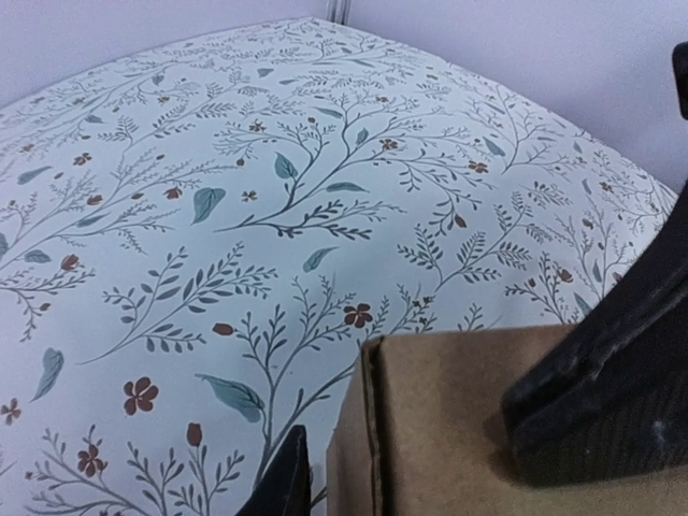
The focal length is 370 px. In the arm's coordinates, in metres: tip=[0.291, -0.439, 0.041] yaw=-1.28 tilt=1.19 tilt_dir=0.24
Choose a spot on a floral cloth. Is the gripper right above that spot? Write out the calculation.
Floral cloth: pixel (240, 204)
Spot straight below the gripper: (341, 442)
Offset right in the image: about -0.057 m
Offset up in the image: about 0.141 m
Image right, in the arm's axes = (cos(yaw), sin(yaw)) = (cos(-1.28), sin(-1.28)) = (0.287, -0.958)
Image up, in the arm's axes = (-sin(yaw), cos(yaw)) = (0.958, 0.287)
Move = offset right * image right + offset up * image up = -0.057 * (0.287, -0.958) + 0.141 * (0.958, 0.287) = (0.119, 0.095) m
Target = tip + move = (0.291, -0.439) + (0.119, 0.095) = (0.410, -0.344) m
Distance to move = sqrt(0.119^2 + 0.095^2) = 0.152 m
Lined up (within 0.02 m)? 0.152 >= 0.02, so no
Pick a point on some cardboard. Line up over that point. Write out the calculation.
Cardboard: pixel (419, 443)
Spot straight below the gripper: (341, 442)
Offset right in the image: about 0.005 m
Offset up in the image: about -0.013 m
Image right, in the arm's axes = (cos(yaw), sin(yaw)) = (cos(-1.28), sin(-1.28)) = (0.287, -0.958)
Image up, in the arm's axes = (-sin(yaw), cos(yaw)) = (0.958, 0.287)
Move = offset right * image right + offset up * image up = 0.005 * (0.287, -0.958) + (-0.013) * (0.958, 0.287) = (-0.011, -0.009) m
Target = tip + move = (0.291, -0.439) + (-0.011, -0.009) = (0.280, -0.448) m
Distance to move = sqrt((-0.011)^2 + (-0.009)^2) = 0.014 m
Lined up before moving (within 0.02 m)? 0.014 < 0.02, so yes
